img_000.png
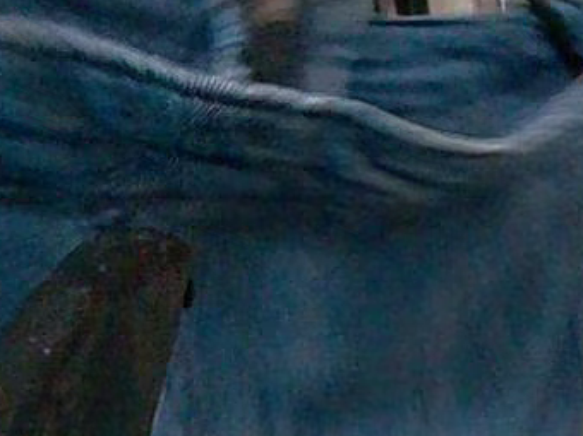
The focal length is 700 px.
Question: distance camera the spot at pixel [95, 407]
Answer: 7.2 cm

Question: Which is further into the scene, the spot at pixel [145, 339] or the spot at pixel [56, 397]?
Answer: the spot at pixel [145, 339]

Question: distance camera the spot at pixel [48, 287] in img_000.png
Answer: 7.7 cm

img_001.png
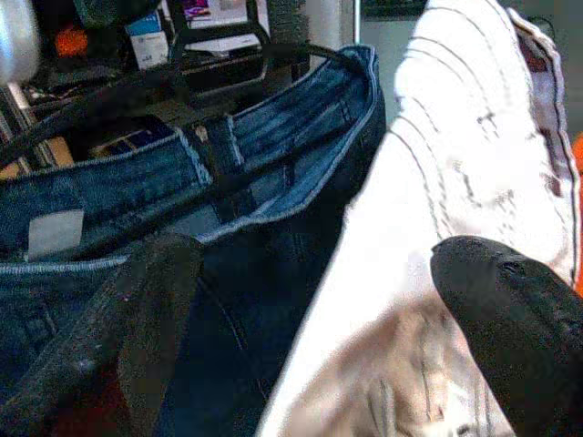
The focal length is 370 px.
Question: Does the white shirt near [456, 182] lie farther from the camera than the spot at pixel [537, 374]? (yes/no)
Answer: yes

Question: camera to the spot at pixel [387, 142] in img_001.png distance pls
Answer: 13.3 cm

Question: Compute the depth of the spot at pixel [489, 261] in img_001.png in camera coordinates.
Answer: 7.9 cm

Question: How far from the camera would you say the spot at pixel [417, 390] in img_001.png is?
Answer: 12.1 cm

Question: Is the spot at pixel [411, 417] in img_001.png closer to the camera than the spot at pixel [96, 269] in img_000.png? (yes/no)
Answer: no

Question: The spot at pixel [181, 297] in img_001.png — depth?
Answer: 9.0 cm

